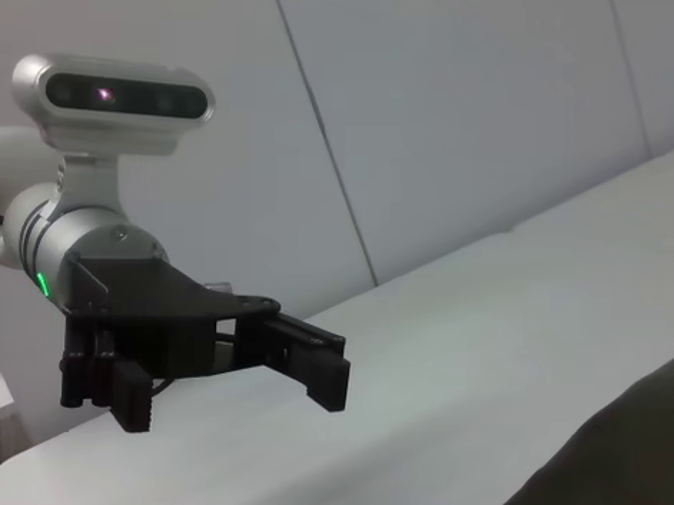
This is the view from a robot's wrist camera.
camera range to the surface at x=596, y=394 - 55.4 centimetres
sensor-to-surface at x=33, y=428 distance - 86.9 centimetres
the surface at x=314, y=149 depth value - 93.4 centimetres
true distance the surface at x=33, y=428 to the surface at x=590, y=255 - 57.2 centimetres
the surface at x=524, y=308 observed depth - 74.4 centimetres
